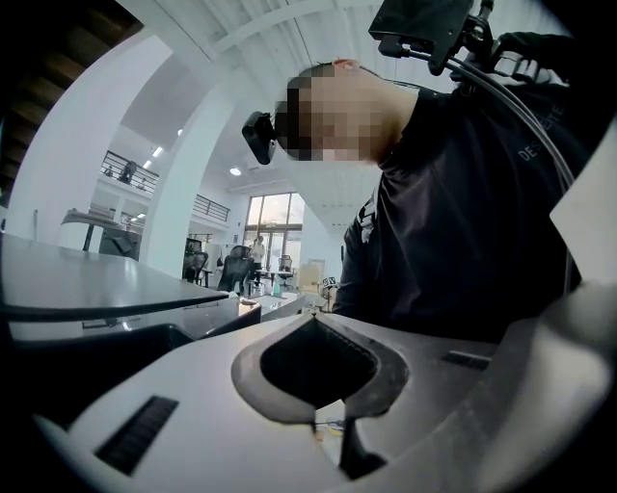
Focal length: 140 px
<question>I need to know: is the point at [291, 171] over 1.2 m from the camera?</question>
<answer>yep</answer>
